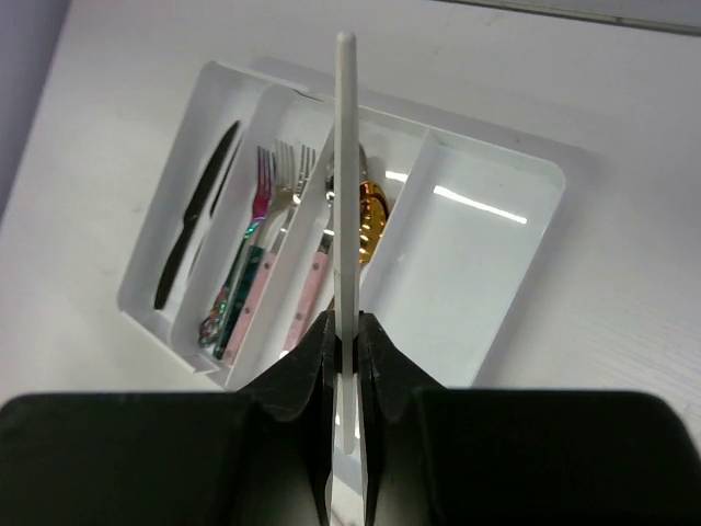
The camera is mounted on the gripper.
[request] Compared with point 249,253, is point 399,299 closer to the camera? Return a boolean.
[reply] true
[request] Compared with point 550,289, is point 431,102 closer to the camera? Return a boolean.
[reply] false
[request] Compared with point 483,63, is point 214,231 closer to the camera? Return a boolean.
[reply] false
[request] Give me the depth of point 208,182. (in inches)
[reply] 17.5 inches
[request] How far apart, point to point, are point 550,289 and point 399,299, in inches?
[reply] 4.3 inches
[request] how far is it point 208,182 to point 249,253
(in inches)
[reply] 4.1 inches
